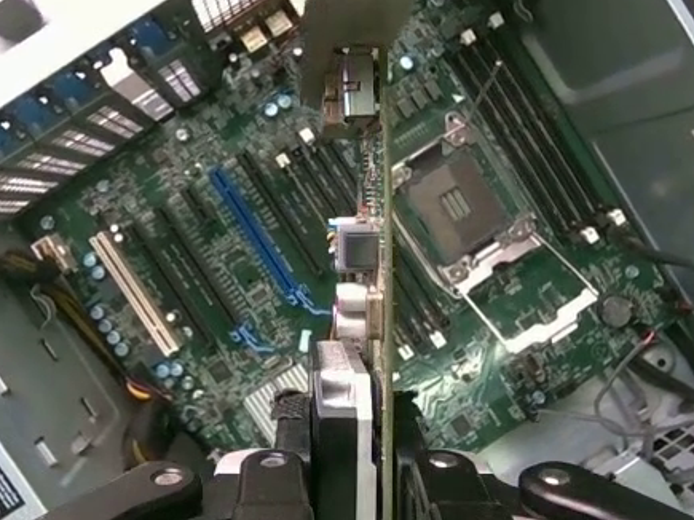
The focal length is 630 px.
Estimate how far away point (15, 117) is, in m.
0.278
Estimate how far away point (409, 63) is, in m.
0.388
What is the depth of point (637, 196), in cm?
38.3
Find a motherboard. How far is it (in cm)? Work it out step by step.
Location: (201, 254)
Edges: (226, 70), (492, 441)
Span in pixels = √((492 − 226)² + (441 − 70)²) = 457 px
Actual span ≈ 28.9 cm
Distance from the camera = focal length × actual span ÷ span in pixels = 630 × 28.9 ÷ 457 = 39.8 cm
